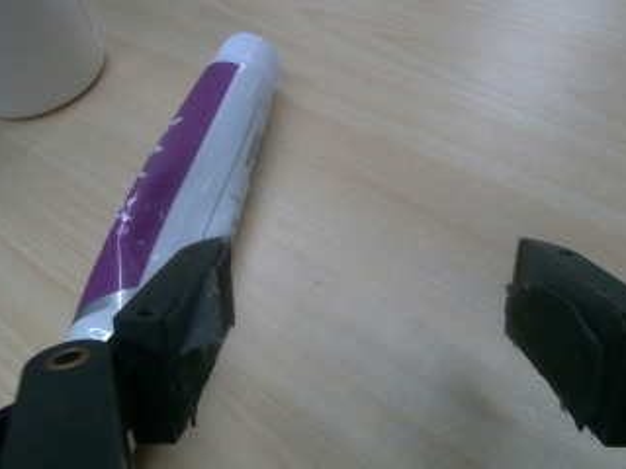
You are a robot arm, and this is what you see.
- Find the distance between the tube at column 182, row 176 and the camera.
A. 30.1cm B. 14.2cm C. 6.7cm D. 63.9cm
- B
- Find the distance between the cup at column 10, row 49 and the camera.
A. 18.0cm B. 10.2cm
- A
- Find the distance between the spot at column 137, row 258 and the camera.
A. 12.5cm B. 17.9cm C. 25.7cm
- A
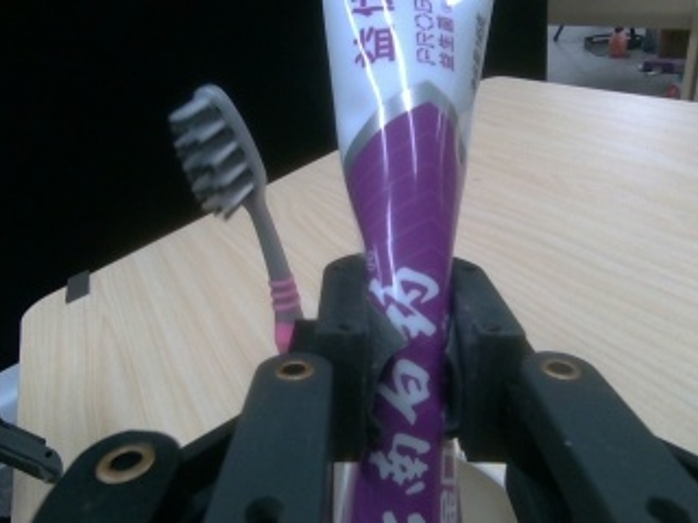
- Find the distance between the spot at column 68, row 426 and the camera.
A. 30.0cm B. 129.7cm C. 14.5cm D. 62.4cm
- A
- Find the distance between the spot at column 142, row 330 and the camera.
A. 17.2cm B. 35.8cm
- B
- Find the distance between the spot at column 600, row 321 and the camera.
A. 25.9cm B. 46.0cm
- A
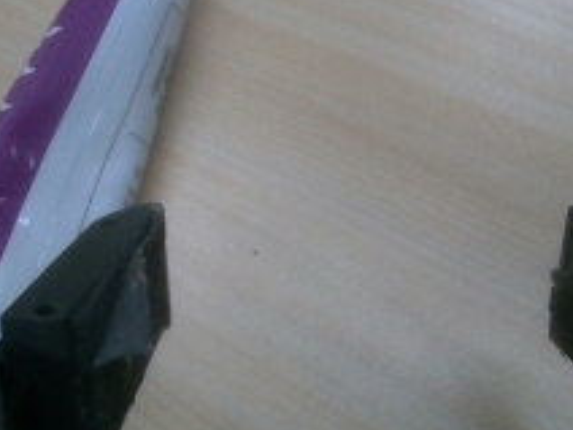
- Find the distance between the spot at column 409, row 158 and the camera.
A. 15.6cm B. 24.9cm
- A
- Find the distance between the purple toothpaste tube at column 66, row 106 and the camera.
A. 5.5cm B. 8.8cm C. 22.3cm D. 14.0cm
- D
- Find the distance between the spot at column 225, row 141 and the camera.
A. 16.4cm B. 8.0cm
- A
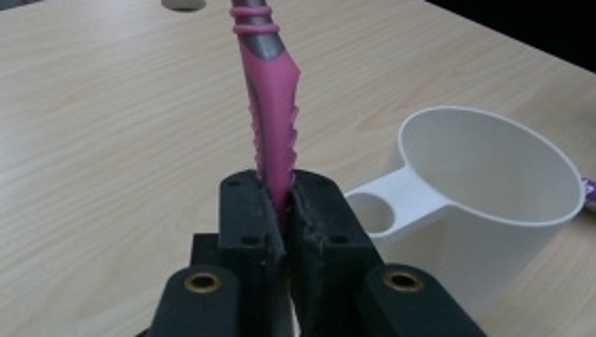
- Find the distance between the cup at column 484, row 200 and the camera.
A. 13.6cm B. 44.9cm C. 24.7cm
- C
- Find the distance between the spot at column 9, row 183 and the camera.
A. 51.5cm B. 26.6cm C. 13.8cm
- B
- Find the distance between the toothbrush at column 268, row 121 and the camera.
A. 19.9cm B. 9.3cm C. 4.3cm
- B
